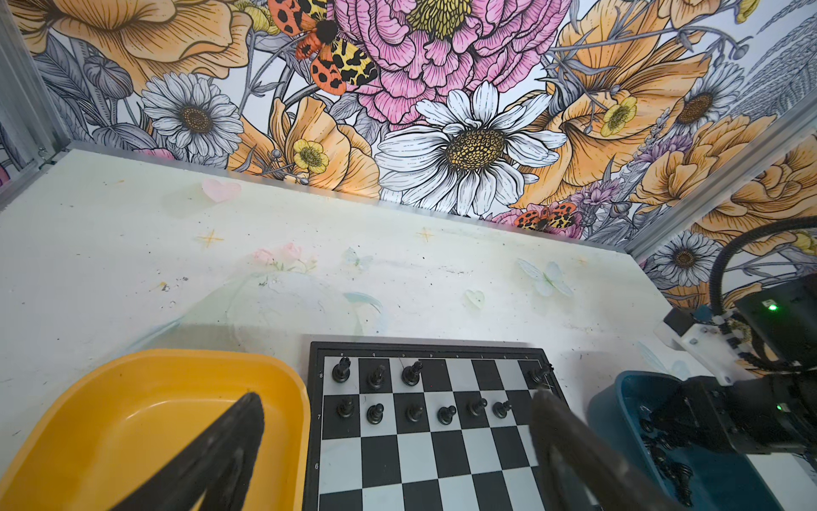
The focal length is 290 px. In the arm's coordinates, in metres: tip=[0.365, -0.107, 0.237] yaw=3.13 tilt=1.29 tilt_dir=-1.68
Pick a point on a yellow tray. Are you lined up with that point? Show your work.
Yellow tray: at (132, 398)
Going straight down, the gripper lands at: (312, 510)
Gap right in the picture: about -0.159 m
Gap up in the picture: about 0.058 m
Picture right, in the arm's axes = (cos(yaw), sin(yaw)) = (cos(3.13), sin(3.13)) = (-1.000, 0.012)
Picture up, in the arm's axes = (-sin(yaw), cos(yaw)) = (-0.012, -1.000)
Move = gap right * picture right + gap up * picture up = -0.159 * (-1.000, 0.012) + 0.058 * (-0.012, -1.000) = (0.158, -0.060) m
Goal = tip + move = (0.365, -0.107) + (0.158, -0.060) = (0.523, -0.167) m
Length of the move = sqrt(0.158^2 + (-0.060)^2) = 0.169 m
Lined up (within 0.02 m)? 0.169 >= 0.02, so no
